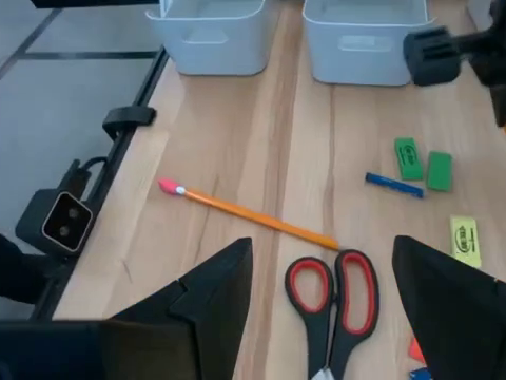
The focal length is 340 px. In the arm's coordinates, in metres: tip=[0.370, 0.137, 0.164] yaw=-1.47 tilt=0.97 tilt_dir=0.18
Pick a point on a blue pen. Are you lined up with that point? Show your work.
Blue pen: at (373, 178)
Going straight down, the gripper lands at: (330, 350)
Gap right in the image ~ 0.051 m
Gap up in the image ~ 0.151 m
Image right, in the arm's axes = (cos(yaw), sin(yaw)) = (cos(-1.47), sin(-1.47)) = (0.101, -0.995)
Image up, in the arm's axes = (-sin(yaw), cos(yaw)) = (0.995, 0.101)
Move = gap right * image right + gap up * image up = 0.051 * (0.101, -0.995) + 0.151 * (0.995, 0.101) = (0.155, -0.035) m
New position = tip + move = (0.370, 0.137) + (0.155, -0.035) = (0.525, 0.102) m
Length of the move = sqrt(0.155**2 + (-0.035)**2) = 0.159 m
Lined up (within 0.02 m)? 0.159 >= 0.02, so no
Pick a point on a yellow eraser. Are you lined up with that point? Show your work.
Yellow eraser: at (462, 223)
Going straight down, the gripper lands at: (330, 350)
Gap right in the image ~ 0.123 m
Gap up in the image ~ 0.101 m
Image right, in the arm's axes = (cos(yaw), sin(yaw)) = (cos(-1.47), sin(-1.47)) = (0.101, -0.995)
Image up, in the arm's axes = (-sin(yaw), cos(yaw)) = (0.995, 0.101)
Move = gap right * image right + gap up * image up = 0.123 * (0.101, -0.995) + 0.101 * (0.995, 0.101) = (0.113, -0.112) m
New position = tip + move = (0.370, 0.137) + (0.113, -0.112) = (0.483, 0.025) m
Length of the move = sqrt(0.113**2 + (-0.112)**2) = 0.159 m
Lined up (within 0.02 m)? 0.159 >= 0.02, so no
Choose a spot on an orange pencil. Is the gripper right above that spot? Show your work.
Orange pencil: at (172, 188)
Going straight down, the gripper lands at: (330, 350)
Gap right in the image ~ -0.146 m
Gap up in the image ~ 0.149 m
Image right, in the arm's axes = (cos(yaw), sin(yaw)) = (cos(-1.47), sin(-1.47)) = (0.101, -0.995)
Image up, in the arm's axes = (-sin(yaw), cos(yaw)) = (0.995, 0.101)
Move = gap right * image right + gap up * image up = -0.146 * (0.101, -0.995) + 0.149 * (0.995, 0.101) = (0.134, 0.160) m
New position = tip + move = (0.370, 0.137) + (0.134, 0.160) = (0.504, 0.297) m
Length of the move = sqrt(0.134**2 + 0.160**2) = 0.209 m
Lined up (within 0.02 m)? 0.209 >= 0.02, so no
